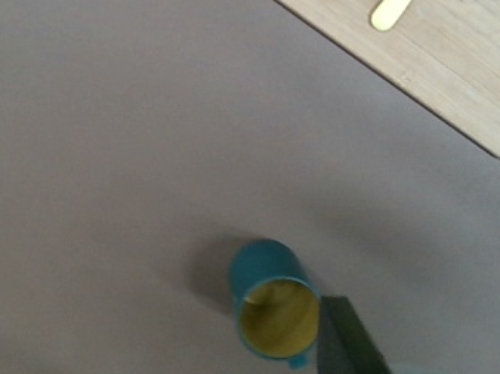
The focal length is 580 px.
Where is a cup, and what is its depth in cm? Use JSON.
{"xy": [275, 294], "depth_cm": 58.6}
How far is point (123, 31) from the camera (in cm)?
56.7
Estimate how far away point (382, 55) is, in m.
0.566
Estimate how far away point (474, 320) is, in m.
0.625
